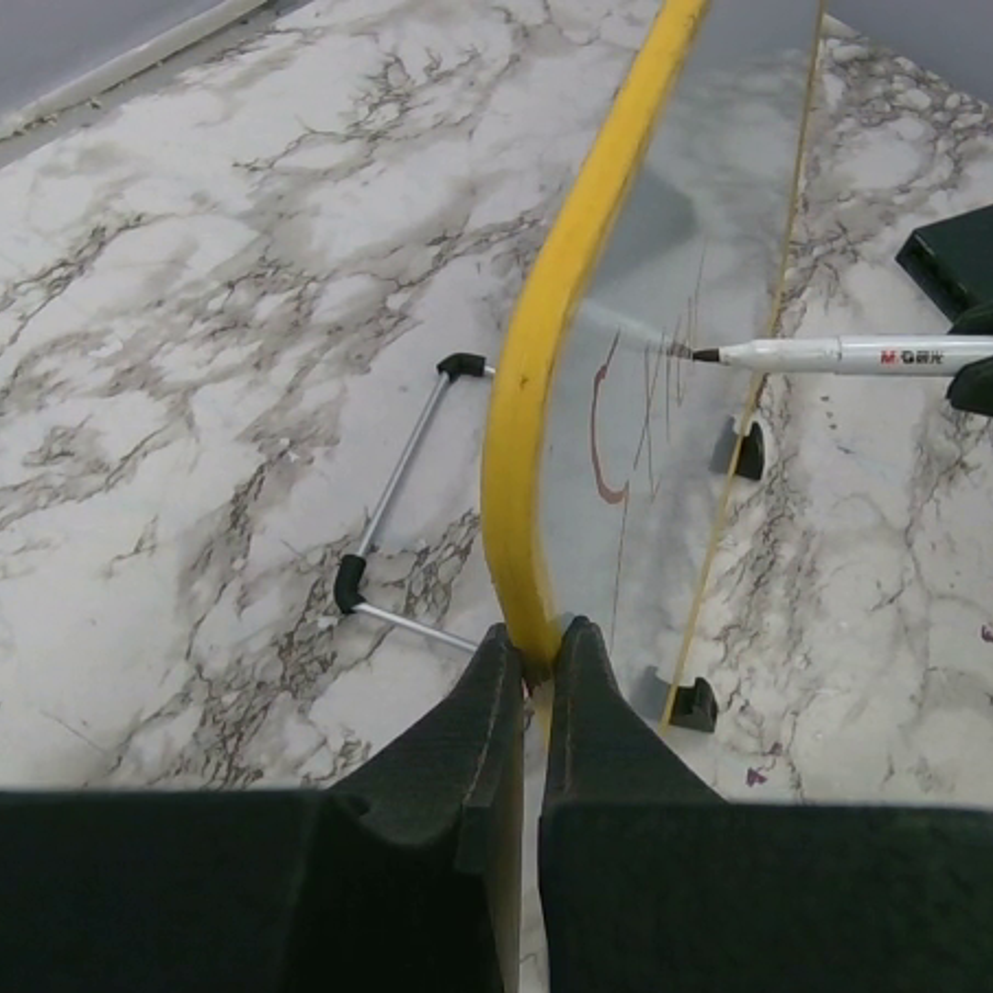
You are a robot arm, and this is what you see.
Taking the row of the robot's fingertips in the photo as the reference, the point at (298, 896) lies below it.
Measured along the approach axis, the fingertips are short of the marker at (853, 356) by 8.6 centimetres.
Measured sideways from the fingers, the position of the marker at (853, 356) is 7.2 centimetres right.
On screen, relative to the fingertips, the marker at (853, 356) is higher.
